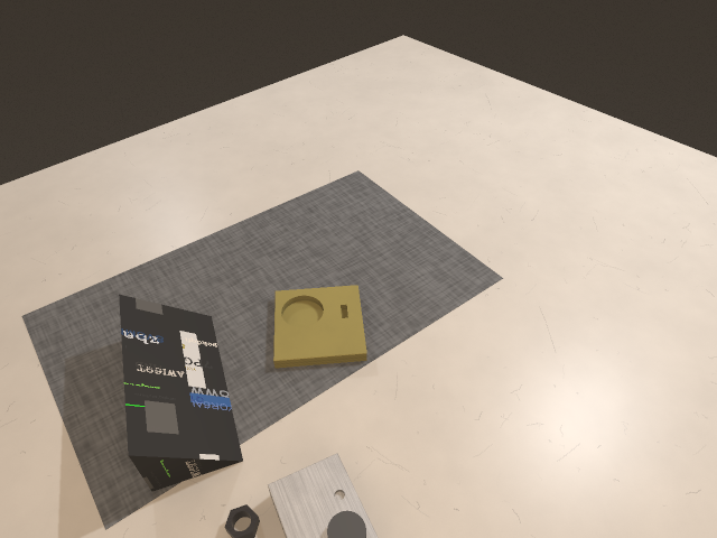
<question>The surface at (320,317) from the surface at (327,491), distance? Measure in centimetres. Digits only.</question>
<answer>16.7</answer>
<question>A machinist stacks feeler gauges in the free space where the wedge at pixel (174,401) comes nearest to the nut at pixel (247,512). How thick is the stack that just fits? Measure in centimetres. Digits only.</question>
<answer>3.6</answer>
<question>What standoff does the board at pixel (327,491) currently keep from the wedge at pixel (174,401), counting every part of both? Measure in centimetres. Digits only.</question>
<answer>3.4</answer>
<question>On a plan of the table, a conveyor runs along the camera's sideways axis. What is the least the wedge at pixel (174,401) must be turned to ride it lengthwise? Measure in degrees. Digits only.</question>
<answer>70</answer>
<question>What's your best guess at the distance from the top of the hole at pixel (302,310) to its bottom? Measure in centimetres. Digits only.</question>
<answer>0.7</answer>
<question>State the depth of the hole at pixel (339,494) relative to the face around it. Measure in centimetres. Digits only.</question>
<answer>0.3</answer>
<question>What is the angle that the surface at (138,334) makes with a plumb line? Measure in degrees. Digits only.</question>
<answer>50</answer>
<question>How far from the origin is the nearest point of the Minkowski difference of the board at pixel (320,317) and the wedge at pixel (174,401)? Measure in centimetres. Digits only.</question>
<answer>4.1</answer>
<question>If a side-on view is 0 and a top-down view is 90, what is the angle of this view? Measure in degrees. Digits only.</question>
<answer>44</answer>
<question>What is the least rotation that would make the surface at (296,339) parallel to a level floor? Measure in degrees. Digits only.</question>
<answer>0</answer>
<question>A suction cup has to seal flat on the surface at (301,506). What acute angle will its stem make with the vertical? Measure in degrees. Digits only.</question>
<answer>0</answer>
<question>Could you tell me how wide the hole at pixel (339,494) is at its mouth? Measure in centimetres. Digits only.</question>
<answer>0.7</answer>
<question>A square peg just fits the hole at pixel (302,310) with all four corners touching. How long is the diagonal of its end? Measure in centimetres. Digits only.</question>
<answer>3.8</answer>
